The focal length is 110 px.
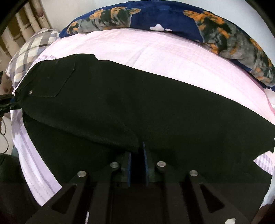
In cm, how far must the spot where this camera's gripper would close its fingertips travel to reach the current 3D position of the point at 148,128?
2.6

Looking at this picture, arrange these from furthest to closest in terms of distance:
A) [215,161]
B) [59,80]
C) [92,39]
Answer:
[92,39], [59,80], [215,161]

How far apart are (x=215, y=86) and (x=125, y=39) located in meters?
0.273

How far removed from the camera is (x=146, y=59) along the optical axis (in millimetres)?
208

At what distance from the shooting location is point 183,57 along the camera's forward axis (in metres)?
0.207

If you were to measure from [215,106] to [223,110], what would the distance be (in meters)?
0.019

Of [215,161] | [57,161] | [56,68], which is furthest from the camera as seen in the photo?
[56,68]

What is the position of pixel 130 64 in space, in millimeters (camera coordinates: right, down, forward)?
(-13, -109, 204)

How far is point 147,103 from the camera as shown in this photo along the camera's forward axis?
143 mm

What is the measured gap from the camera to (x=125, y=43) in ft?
0.804

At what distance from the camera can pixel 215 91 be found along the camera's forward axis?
0.545ft

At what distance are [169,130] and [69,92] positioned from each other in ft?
0.574

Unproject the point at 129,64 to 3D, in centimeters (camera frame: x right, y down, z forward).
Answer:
(-1.6, -11.1, 20.5)

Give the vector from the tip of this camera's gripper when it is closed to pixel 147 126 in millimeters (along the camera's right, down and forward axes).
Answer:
(12, -24, 1)

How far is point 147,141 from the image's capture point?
0.405 feet

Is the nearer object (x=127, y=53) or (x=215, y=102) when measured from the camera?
(x=215, y=102)

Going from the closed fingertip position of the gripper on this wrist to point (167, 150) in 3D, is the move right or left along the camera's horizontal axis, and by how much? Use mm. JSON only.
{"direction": "right", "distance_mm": 35}

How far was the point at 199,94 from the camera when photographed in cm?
14.9

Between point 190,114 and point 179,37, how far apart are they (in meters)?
0.287

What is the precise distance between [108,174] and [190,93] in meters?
0.155

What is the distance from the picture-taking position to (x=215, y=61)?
0.203m

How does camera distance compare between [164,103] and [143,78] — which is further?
[143,78]

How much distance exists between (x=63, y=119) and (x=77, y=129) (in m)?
0.037

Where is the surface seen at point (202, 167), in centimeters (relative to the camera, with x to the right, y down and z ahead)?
(8.4, 6.4, 10.4)

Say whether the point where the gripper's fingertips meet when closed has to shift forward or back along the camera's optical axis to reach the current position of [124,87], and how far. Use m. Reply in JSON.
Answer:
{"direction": "forward", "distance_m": 0.024}

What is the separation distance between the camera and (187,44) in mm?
233

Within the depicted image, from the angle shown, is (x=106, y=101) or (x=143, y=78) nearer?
(x=106, y=101)
